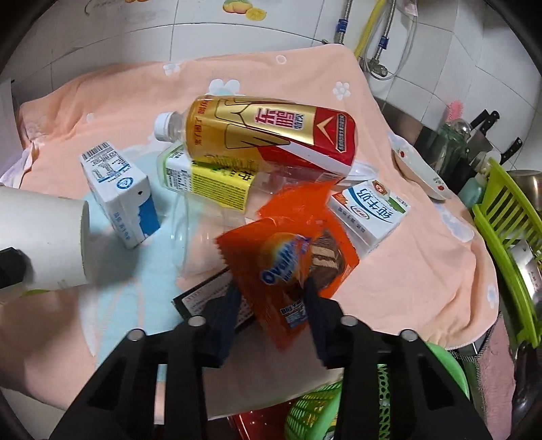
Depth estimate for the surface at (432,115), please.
15.9 in
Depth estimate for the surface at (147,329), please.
4.8 in
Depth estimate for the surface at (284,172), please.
7.0 in
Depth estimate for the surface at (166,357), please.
2.5 in
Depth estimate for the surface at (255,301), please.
4.1 in
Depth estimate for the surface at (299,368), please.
5.0 in
